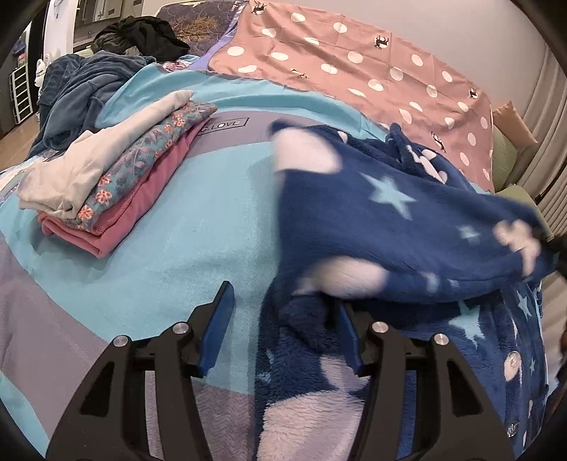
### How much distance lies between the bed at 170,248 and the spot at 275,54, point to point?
The distance is about 0.855 metres.

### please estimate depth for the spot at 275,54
The camera is 0.641 metres from the spot at 275,54.

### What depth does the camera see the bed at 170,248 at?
0.149 metres.

